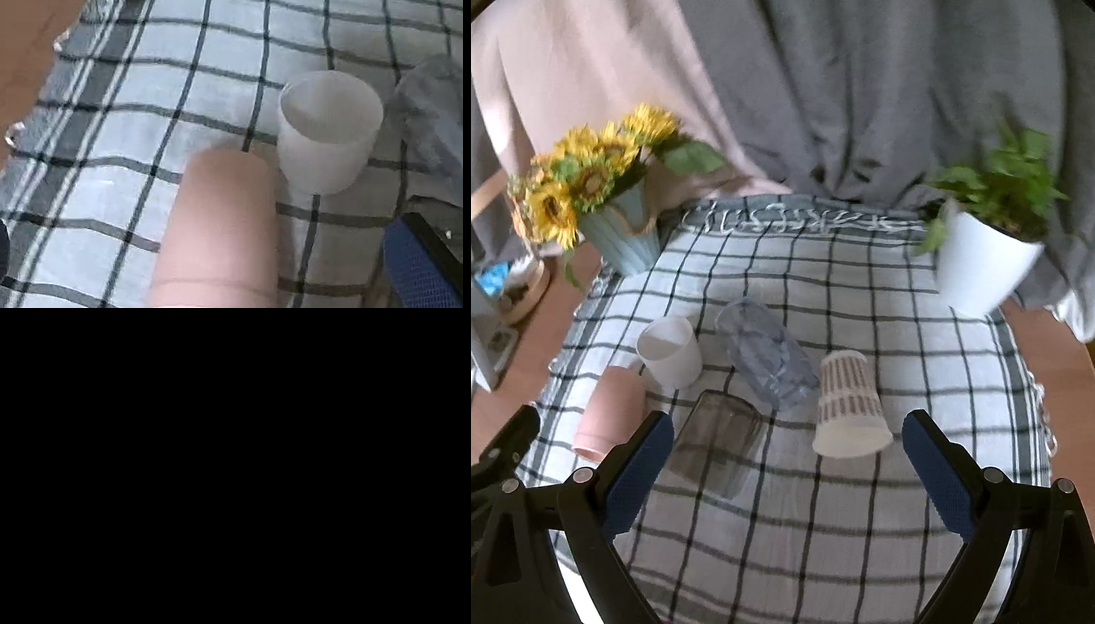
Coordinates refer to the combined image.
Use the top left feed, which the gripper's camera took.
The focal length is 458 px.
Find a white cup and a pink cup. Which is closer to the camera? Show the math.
White cup: pixel (328, 129), depth ≈ 27.4 cm
Pink cup: pixel (216, 254), depth ≈ 22.6 cm
Comparison: 22.6 < 27.4
Closer to the camera: pink cup
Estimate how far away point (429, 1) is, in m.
0.43
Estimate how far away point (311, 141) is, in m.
0.27
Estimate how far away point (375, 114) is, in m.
0.27
